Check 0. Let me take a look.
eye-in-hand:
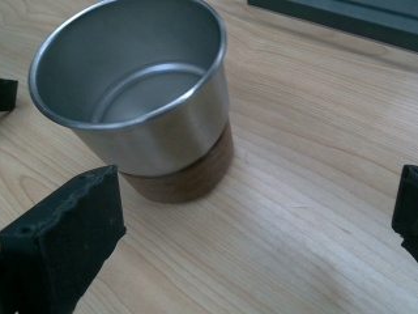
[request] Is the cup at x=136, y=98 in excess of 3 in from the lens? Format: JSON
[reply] {"result": true}
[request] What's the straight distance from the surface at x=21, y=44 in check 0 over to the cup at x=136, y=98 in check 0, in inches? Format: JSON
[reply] {"result_in": 7.5}
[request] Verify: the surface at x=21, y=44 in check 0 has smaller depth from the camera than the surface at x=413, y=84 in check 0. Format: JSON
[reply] {"result": false}
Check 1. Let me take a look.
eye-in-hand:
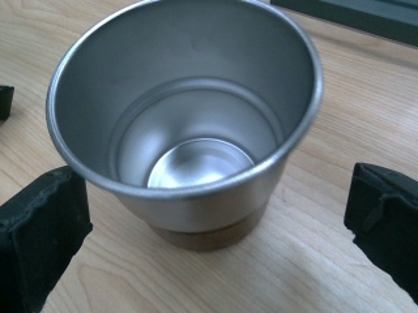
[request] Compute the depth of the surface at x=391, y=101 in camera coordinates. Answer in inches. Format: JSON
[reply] {"result_in": 6.8}
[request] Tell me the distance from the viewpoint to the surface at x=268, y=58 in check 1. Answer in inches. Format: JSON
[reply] {"result_in": 4.0}
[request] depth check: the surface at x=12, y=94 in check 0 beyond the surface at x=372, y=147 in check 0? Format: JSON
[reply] {"result": true}
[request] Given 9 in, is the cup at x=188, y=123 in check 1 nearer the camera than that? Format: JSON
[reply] {"result": true}
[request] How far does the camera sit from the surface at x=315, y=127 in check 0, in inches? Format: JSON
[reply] {"result_in": 7.0}
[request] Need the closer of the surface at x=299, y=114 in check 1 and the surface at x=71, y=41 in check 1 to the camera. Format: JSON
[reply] {"result": "surface at x=299, y=114 in check 1"}
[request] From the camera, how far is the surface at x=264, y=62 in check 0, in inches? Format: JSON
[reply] {"result_in": 8.5}
